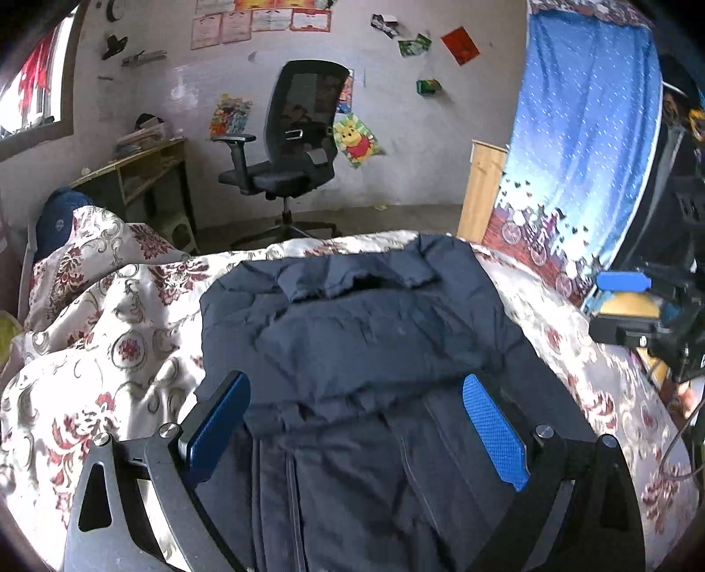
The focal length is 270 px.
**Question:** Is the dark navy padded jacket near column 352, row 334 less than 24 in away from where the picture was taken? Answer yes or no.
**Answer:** Yes

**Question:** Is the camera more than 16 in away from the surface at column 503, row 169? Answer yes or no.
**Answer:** Yes

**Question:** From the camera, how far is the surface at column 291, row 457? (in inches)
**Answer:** 9.2

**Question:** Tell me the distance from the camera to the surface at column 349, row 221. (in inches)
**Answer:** 75.3

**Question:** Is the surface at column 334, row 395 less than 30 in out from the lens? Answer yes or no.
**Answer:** Yes

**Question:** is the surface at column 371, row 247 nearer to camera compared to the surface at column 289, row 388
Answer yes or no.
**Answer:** No

